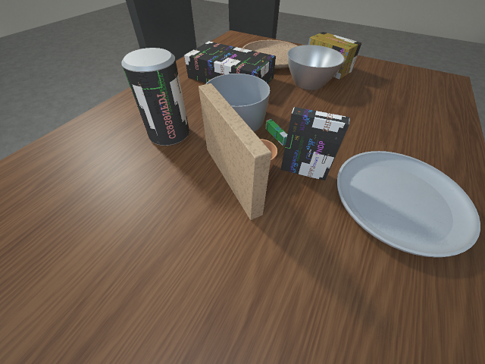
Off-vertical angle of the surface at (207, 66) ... 0°
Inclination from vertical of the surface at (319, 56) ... 21°
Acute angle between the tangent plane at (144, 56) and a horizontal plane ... 0°
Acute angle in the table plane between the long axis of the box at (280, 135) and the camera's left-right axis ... 61°
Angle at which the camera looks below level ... 49°
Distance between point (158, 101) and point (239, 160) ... 0.15 m
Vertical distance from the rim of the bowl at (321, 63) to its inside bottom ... 0.05 m
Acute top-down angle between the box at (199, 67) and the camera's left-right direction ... 28°
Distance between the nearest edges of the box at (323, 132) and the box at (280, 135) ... 0.04 m
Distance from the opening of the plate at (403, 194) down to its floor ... 0.01 m
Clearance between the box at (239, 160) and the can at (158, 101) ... 0.04 m
